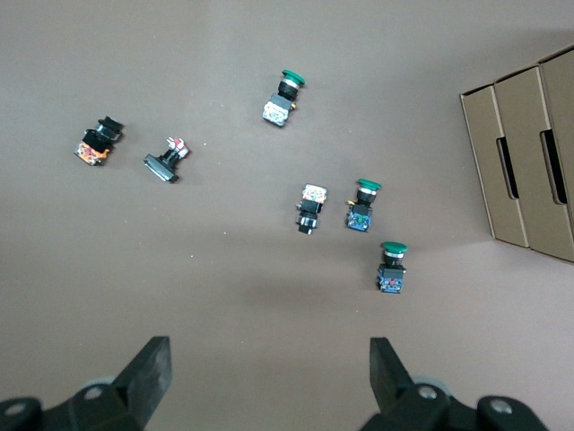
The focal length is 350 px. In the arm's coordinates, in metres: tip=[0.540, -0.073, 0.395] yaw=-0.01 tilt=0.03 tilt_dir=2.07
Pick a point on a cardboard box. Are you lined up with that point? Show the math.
Cardboard box: at (518, 116)
Spot straight below the gripper: (283, 231)
Offset right in the image ≈ 0.297 m
Offset up in the image ≈ 0.156 m
Image right, in the arm's axes = (cos(yaw), sin(yaw)) = (cos(-0.01), sin(-0.01)) = (1.000, -0.010)
Image up, in the arm's axes = (-sin(yaw), cos(yaw)) = (0.010, 1.000)
Move = offset right · image right + offset up · image up = 0.297 · (1.000, -0.010) + 0.156 · (0.010, 1.000) = (0.299, 0.153) m
New position = tip + move = (0.540, -0.073) + (0.299, 0.153) = (0.839, 0.080) m
Length of the move = √(0.299² + 0.153²) = 0.336 m
Lined up (within 0.02 m)? 0.336 ≥ 0.02, so no
